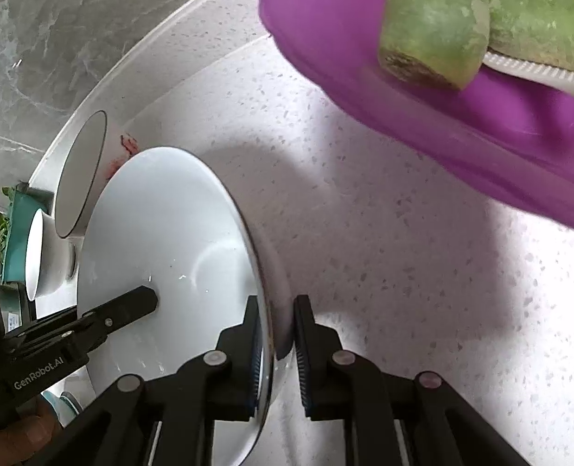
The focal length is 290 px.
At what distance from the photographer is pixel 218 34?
208 millimetres

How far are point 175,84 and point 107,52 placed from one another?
89 mm

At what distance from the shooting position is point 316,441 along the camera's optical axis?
11.4cm

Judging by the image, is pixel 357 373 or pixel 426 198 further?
pixel 426 198

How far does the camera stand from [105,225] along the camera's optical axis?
0.160 meters

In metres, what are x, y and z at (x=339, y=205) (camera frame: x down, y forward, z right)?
(-0.013, 0.136, 0.025)

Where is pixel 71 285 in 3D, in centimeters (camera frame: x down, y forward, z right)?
(6.8, 28.0, -27.4)

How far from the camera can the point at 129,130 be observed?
266 mm

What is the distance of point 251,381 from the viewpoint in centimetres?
7.1

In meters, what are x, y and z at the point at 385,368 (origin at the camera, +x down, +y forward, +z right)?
(0.059, 0.109, 0.044)

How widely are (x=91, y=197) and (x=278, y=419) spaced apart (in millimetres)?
185

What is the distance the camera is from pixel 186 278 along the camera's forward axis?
168 millimetres

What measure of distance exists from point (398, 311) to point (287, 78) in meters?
0.156

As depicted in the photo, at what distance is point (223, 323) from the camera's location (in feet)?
0.502

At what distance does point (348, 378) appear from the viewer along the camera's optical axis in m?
0.067

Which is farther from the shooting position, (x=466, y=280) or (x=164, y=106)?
(x=164, y=106)

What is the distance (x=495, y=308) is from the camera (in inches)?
3.61

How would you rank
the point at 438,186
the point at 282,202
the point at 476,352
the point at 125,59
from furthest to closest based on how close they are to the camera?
the point at 125,59, the point at 282,202, the point at 438,186, the point at 476,352

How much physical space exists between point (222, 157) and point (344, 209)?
0.305ft

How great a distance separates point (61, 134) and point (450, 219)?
1.499 feet

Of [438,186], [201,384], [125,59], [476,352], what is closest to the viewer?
[201,384]

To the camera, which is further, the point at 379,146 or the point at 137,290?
the point at 137,290

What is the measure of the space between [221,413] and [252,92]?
189mm
